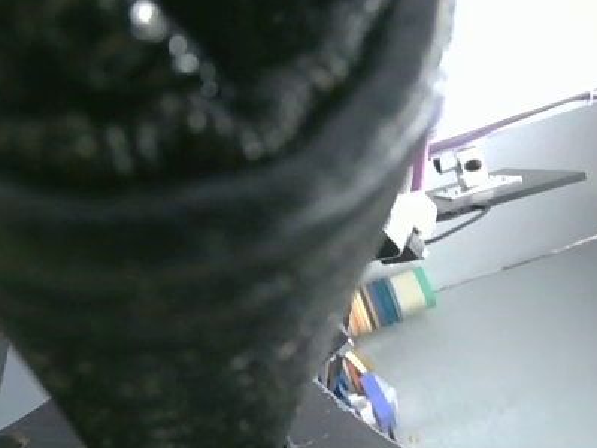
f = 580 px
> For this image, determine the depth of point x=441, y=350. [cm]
266.1 cm
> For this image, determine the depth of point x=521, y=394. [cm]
243.6 cm
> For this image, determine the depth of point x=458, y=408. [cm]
247.8 cm
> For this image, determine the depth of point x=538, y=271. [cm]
274.6 cm
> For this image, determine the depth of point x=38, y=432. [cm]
7.1 cm
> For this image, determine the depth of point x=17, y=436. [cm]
6.9 cm
